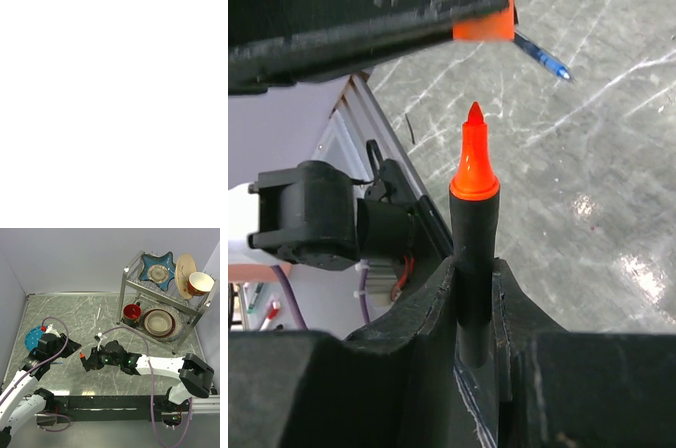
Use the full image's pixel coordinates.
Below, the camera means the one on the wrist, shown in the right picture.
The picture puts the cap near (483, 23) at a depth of 0.094m.
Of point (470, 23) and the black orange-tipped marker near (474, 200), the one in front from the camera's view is point (470, 23).
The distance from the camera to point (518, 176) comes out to 0.319m.
